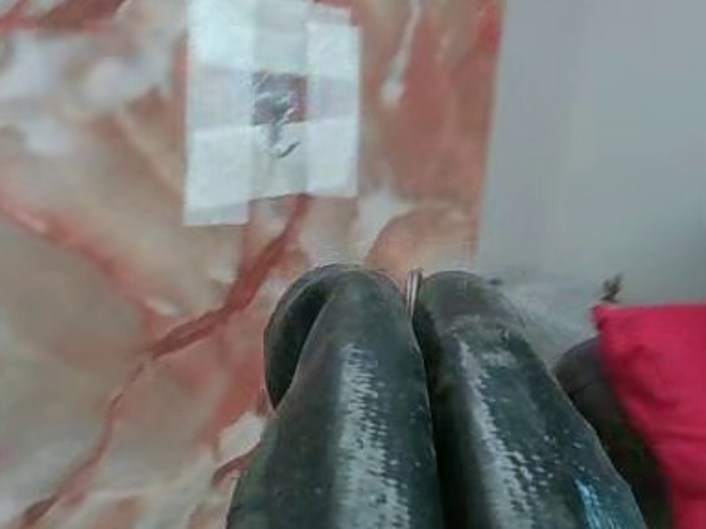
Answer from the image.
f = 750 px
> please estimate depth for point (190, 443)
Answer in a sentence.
I'd say 35.6 cm.
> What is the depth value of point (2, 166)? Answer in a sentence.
It's roughly 26.8 cm from the lens.
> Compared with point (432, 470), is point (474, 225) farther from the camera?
yep
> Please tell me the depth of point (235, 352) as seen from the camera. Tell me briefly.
About 36.2 cm from the camera.
